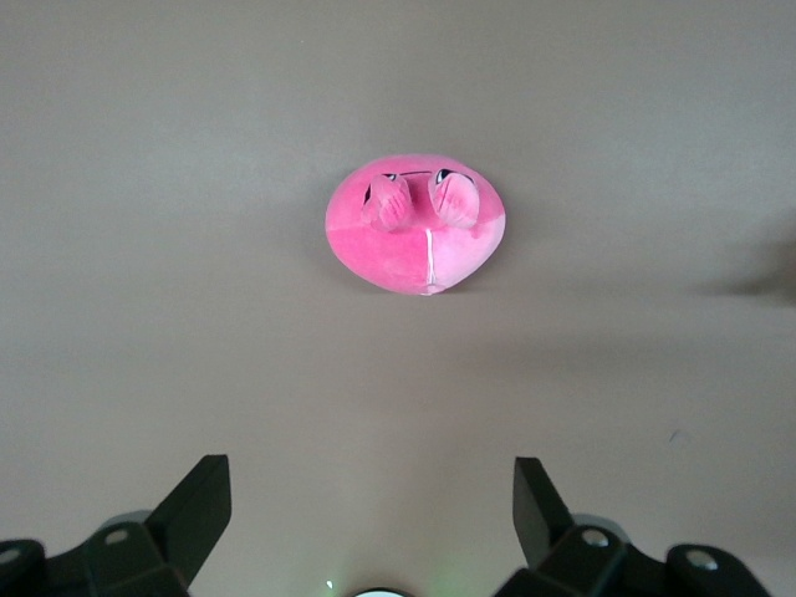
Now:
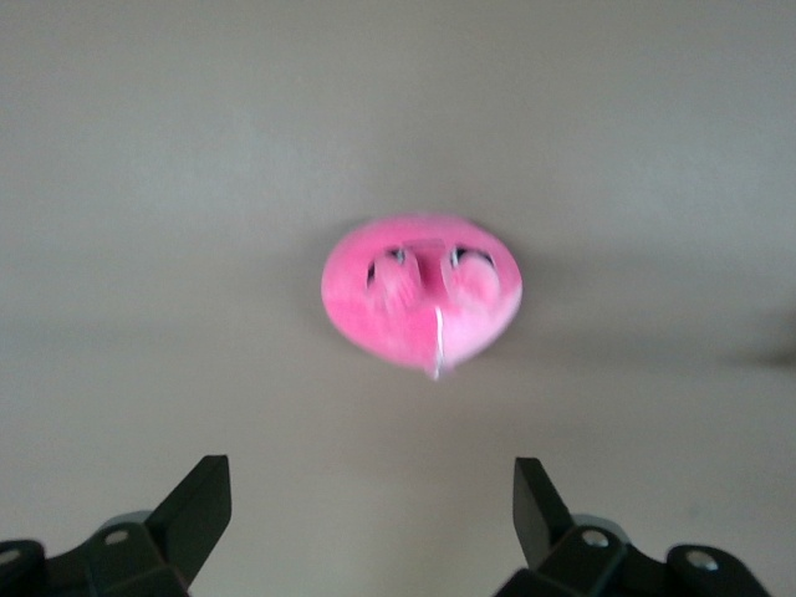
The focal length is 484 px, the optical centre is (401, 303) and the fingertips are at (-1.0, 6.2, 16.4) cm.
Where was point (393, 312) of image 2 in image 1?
[387, 224]
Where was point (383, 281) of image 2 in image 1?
[377, 196]
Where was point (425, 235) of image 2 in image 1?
[416, 167]
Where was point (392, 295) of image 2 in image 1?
[385, 207]
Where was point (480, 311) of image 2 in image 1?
[465, 228]
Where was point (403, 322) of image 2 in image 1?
[397, 243]
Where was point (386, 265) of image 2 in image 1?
[380, 183]
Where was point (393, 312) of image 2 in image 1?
[387, 225]
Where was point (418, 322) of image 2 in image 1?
[410, 241]
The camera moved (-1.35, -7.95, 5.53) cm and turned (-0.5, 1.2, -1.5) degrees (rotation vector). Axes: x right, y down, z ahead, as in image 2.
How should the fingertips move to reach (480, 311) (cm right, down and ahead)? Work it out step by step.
In image 1: (465, 228)
Lens distortion: small
Without the rotation = (465, 228) rotated by (0.5, -1.2, 1.5) degrees = (457, 225)
Parallax in y = 225 − 311 = -86 px
Pixels from centre = 225 − 303 = -78 px
Depth = (focal length × move down − pixels from centre × move ahead) / parallax = (484 × (-7.95) − (-78) × 5.53) / (-86) = (-3847.8 − (-431.34)) / (-86) = -3416.46 / (-86) = 39.7 cm
Right of the camera = (x − centre x) × depth / focal length = (480 − 401) × 39.7 / 484 = 6.5 cm
Down from the camera = (y − centre y) × depth / focal length = (311 − 303) × 39.7 / 484 = 0.7 cm
Offset = (right, down, depth) − fingertips = (6.5, 0.7, 39.7) − (-1.0, 6.2, 16.4) = (7.5, -5.5, 23.3) cm
Is that point where the fingertips would close? no
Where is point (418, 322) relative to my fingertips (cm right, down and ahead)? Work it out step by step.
In image 1: (410, 241)
Lens distortion: small
Without the rotation = (410, 241) rotated by (0.5, -1.2, 1.5) degrees = (402, 237)
Parallax in y = 237 − 322 = -85 px
Pixels from centre = 237 − 303 = -66 px
Depth = (focal length × move down − pixels from centre × move ahead) / parallax = (484 × (-7.95) − (-66) × 5.53) / (-85) = (-3847.8 − (-364.98)) / (-85) = -3482.82 / (-85) = 41.0 cm
Right of the camera = (x − centre x) × depth / focal length = (418 − 401) × 41.0 / 484 = 1.4 cm
Down from the camera = (y − centre y) × depth / focal length = (322 − 303) × 41.0 / 484 = 1.6 cm
Offset = (right, down, depth) − fingertips = (1.4, 1.6, 41.0) − (-1.0, 6.2, 16.4) = (2.4, -4.6, 24.6) cm
Is that point where the fingertips would close? no
